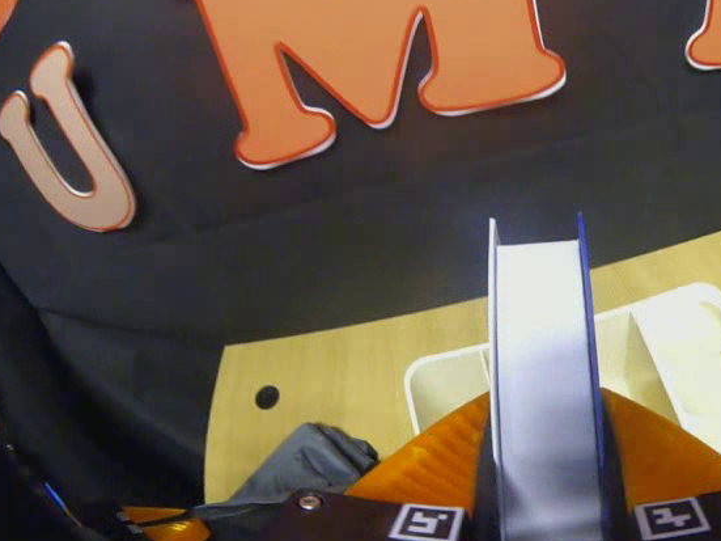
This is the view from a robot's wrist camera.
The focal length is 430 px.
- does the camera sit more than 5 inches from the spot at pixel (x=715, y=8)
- yes
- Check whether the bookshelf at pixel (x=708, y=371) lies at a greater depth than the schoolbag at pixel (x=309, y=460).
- no
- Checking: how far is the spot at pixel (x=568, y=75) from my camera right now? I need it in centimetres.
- 31.9 centimetres
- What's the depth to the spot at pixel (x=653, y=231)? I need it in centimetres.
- 48.8 centimetres
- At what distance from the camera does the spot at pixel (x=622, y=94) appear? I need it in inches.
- 12.8 inches
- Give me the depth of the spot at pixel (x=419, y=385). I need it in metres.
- 0.425 metres
